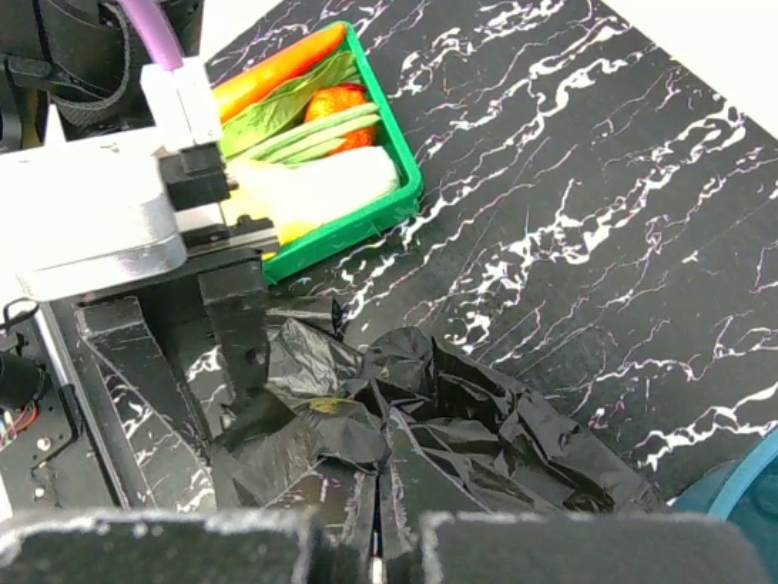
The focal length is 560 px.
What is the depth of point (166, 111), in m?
0.15
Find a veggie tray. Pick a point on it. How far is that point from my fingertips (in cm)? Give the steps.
Where the fingertips would meet: pixel (379, 420), depth ≈ 14.9 cm
Veggie tray: pixel (321, 164), depth ≈ 55.9 cm
Ahead = object depth - fingertip depth = 55.9 - 14.9 = 41.0 cm
Right of the fingertips ≈ -6.3 cm
Down from the fingertips ≈ -20.3 cm
Total distance = sqrt(ahead^2 + right^2 + down^2) = sqrt(41.0^2 + (-6.3)^2 + (-20.3)^2) = 46.2 cm
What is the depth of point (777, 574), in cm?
42.0
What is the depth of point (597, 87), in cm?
57.1
